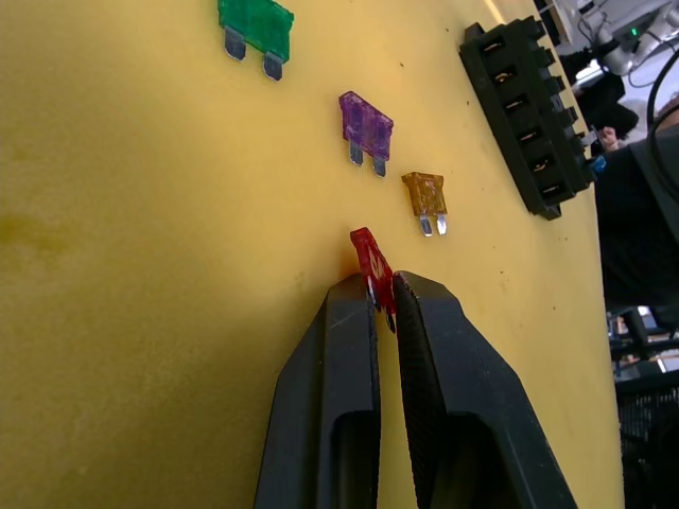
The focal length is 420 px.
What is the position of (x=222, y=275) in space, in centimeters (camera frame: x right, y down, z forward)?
(-2.0, 0.4, 7.3)

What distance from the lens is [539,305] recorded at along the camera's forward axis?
188 mm

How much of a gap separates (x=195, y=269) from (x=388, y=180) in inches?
2.86

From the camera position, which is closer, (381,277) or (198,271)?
(198,271)

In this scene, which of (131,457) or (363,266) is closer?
(131,457)

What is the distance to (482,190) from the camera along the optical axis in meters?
0.182

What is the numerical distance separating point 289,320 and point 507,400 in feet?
0.132

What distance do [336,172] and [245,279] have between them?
0.143ft

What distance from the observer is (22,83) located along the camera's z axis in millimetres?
60

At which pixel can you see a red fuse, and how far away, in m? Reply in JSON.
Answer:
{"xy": [371, 261], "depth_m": 0.098}

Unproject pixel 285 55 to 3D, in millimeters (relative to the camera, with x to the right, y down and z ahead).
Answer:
(-12, -49, 103)

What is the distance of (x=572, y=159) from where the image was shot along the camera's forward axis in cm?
21.0

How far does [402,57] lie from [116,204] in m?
0.134

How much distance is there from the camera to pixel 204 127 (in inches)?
3.18

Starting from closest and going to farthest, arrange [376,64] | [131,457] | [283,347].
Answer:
[131,457], [283,347], [376,64]

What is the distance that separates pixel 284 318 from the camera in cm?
7.9

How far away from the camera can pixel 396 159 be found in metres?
0.133

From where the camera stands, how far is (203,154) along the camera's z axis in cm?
7.8
